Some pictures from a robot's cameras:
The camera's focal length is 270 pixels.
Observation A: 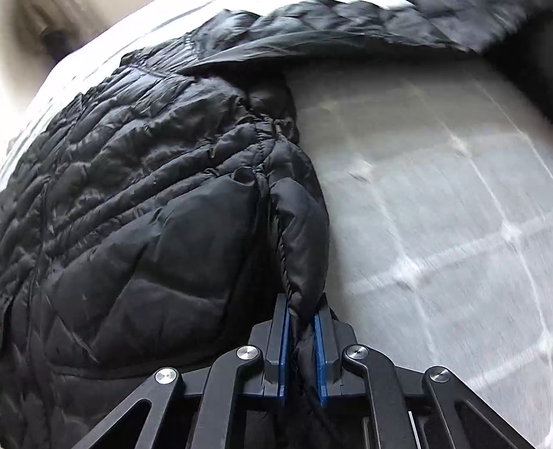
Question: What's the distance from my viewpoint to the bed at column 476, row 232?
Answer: About 124 mm.

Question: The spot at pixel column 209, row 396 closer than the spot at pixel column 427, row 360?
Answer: Yes.

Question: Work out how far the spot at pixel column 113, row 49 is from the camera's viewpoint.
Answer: About 440 mm.

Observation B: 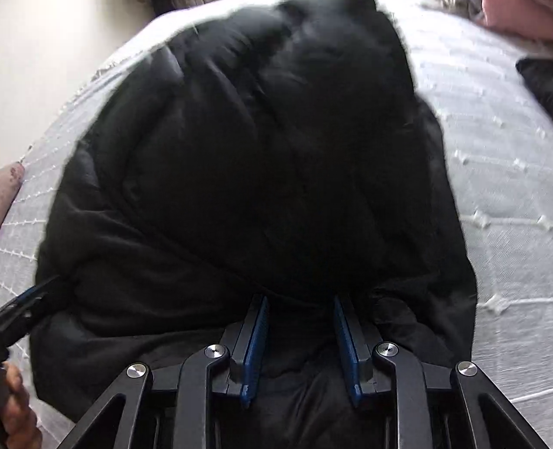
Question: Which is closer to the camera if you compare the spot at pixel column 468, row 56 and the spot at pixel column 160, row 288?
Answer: The spot at pixel column 160, row 288.

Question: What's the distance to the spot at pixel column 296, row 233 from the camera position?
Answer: About 116 mm.

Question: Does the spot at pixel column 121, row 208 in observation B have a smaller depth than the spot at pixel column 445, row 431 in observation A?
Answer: No.

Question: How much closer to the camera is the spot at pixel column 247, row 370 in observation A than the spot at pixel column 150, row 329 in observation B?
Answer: 53 mm.

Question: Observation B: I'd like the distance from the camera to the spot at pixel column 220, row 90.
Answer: About 112 mm.

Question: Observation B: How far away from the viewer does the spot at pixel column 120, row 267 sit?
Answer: About 122 mm.

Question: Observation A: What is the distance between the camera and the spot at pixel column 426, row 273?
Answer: About 123 mm.

